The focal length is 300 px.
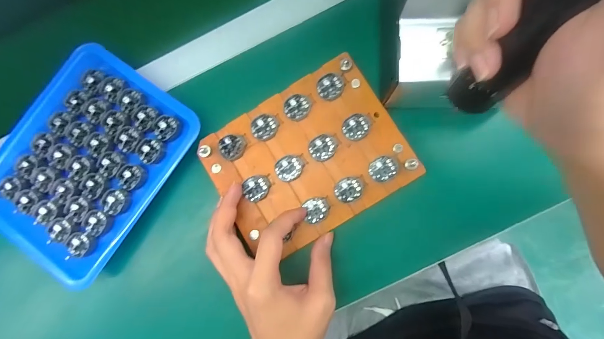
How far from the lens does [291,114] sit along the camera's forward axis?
0.311 m

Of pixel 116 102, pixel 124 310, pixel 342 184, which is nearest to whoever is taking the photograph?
pixel 342 184

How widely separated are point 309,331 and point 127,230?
202 mm

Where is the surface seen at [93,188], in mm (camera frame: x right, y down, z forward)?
(-224, 21, 325)

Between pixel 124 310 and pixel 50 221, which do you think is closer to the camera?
pixel 50 221

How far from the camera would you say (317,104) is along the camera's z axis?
1.022ft

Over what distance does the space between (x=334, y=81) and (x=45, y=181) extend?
332 millimetres

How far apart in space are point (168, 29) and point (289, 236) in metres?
0.371

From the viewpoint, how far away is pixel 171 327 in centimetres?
83.7

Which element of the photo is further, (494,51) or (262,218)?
(262,218)

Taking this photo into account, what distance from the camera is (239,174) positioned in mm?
312

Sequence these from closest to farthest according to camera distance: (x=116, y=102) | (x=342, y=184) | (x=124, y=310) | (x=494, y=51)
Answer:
(x=494, y=51) → (x=342, y=184) → (x=116, y=102) → (x=124, y=310)

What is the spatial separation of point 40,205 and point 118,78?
16.1 cm

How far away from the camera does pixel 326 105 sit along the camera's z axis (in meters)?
0.311

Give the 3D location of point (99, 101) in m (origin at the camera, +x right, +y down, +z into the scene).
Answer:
(-0.224, -0.075, 0.335)

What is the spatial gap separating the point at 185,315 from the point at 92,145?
69.9cm

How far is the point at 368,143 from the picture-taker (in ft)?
0.998

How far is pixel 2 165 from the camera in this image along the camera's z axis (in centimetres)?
32.8

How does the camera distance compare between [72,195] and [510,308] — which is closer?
[72,195]

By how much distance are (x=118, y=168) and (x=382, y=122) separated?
0.282 meters

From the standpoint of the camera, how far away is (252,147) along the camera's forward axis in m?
0.314

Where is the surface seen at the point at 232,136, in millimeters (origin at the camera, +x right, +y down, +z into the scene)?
(-71, -34, 309)

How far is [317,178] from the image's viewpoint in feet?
1.003
